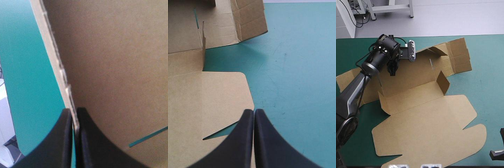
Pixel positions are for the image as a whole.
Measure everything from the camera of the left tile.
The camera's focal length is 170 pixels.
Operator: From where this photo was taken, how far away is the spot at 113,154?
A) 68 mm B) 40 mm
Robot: A
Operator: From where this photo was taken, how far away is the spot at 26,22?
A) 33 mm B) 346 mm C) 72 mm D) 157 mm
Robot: B
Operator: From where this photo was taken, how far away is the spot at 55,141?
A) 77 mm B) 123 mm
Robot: A
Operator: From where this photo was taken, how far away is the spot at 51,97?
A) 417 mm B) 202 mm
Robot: A
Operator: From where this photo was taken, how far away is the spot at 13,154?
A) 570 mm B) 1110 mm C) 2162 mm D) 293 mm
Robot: C
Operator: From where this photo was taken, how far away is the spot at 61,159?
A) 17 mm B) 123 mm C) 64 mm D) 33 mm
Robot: C
